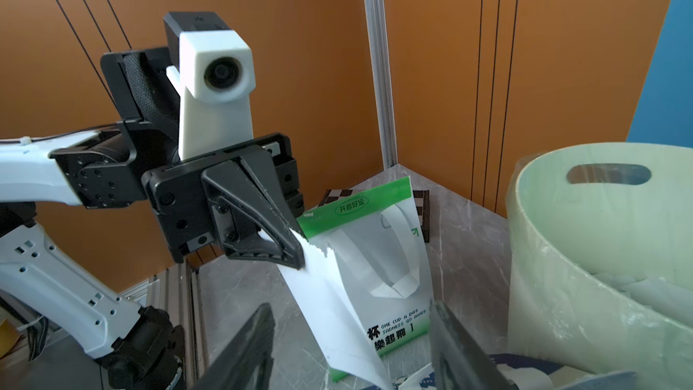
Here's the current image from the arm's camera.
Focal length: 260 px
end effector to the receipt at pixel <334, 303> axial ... 3.4 cm
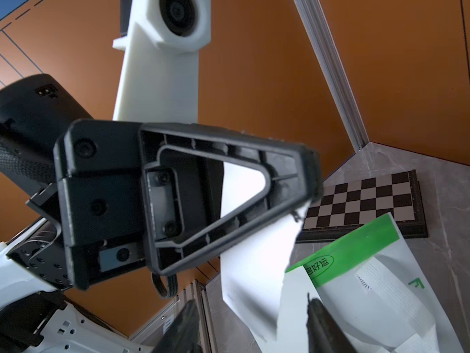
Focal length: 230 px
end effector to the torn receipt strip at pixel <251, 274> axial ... 0.7 cm
